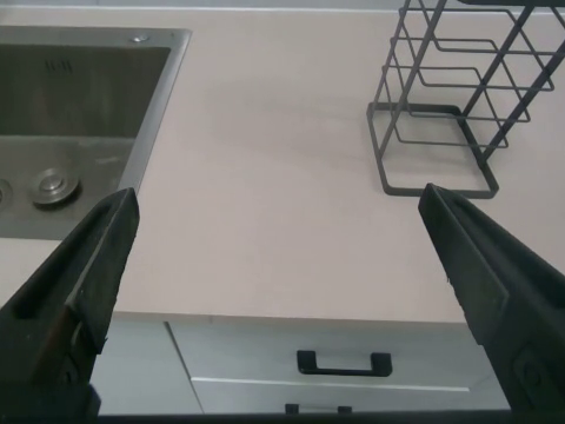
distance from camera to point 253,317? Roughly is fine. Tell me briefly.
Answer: Roughly 31 centimeters.
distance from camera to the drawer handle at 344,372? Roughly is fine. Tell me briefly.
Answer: Roughly 42 centimeters.
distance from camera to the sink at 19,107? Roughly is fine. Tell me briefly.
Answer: Roughly 65 centimeters.
